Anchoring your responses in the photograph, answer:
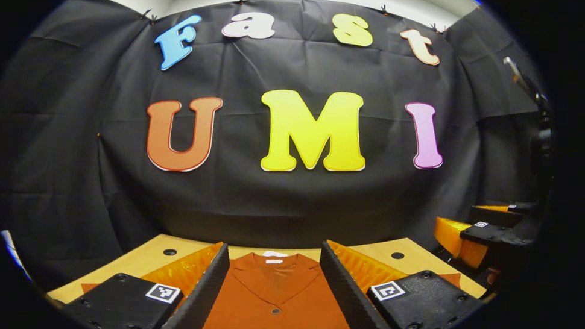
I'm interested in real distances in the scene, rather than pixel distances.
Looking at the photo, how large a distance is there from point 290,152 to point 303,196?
166 millimetres

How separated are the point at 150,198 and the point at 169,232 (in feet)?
0.638

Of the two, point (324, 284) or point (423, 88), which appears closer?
point (324, 284)

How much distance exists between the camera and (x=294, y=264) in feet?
1.754

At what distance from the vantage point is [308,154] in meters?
0.603

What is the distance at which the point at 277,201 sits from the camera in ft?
2.015

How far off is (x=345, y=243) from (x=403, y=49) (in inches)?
39.24

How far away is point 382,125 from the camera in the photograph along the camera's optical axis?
2.033 feet

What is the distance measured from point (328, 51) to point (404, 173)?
0.584 meters

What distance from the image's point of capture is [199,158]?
1.932 feet

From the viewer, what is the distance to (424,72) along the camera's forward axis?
624 millimetres

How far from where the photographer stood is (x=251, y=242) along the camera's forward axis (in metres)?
0.651

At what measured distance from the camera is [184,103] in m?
0.588

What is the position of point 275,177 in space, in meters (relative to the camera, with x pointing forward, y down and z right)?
(0.603, 0.046, -0.052)

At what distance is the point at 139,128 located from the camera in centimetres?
55.4

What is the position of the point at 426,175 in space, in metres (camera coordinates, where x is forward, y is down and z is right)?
(0.632, 0.048, 0.536)

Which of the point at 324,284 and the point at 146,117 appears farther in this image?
the point at 146,117

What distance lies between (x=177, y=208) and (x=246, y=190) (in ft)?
0.928

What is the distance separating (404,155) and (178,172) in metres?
0.797

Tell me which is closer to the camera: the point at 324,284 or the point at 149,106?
the point at 324,284

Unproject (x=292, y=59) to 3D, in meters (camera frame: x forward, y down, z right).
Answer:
(0.601, -0.427, 0.007)
